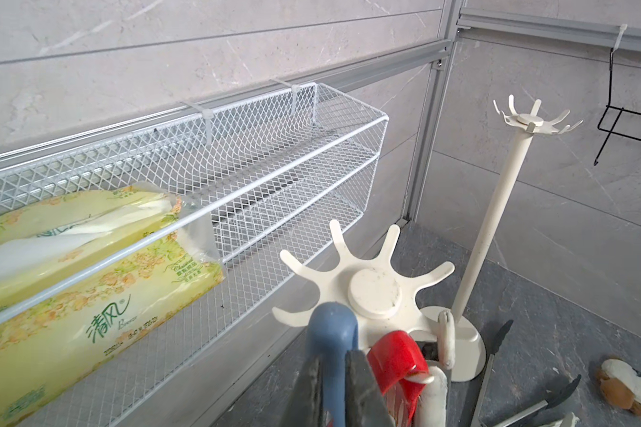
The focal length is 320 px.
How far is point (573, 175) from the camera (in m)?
0.634
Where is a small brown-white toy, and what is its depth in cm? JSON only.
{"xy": [627, 390], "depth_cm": 50.4}
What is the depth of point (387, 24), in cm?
50.2
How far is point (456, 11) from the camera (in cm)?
62.7
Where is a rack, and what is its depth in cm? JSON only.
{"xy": [235, 156], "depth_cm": 33.4}
